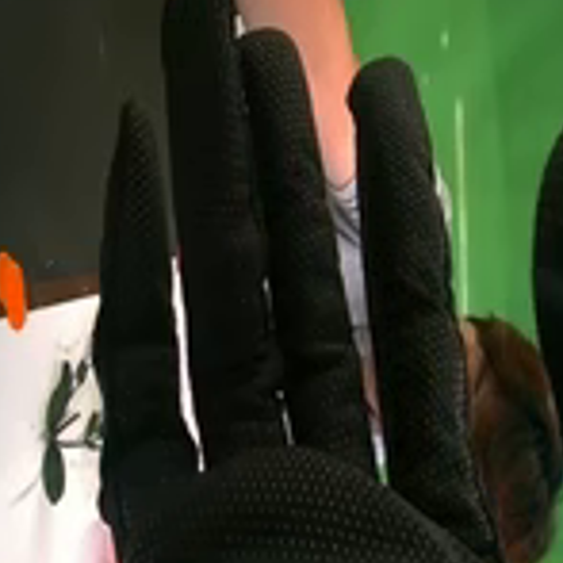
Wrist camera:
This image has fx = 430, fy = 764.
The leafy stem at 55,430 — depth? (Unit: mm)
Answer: 210
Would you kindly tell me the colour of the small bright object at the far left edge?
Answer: Orange
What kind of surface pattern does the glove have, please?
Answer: Small raised dots
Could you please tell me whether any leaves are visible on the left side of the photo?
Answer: Yes, there are leaves on the left side.
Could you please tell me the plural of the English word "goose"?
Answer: Geese
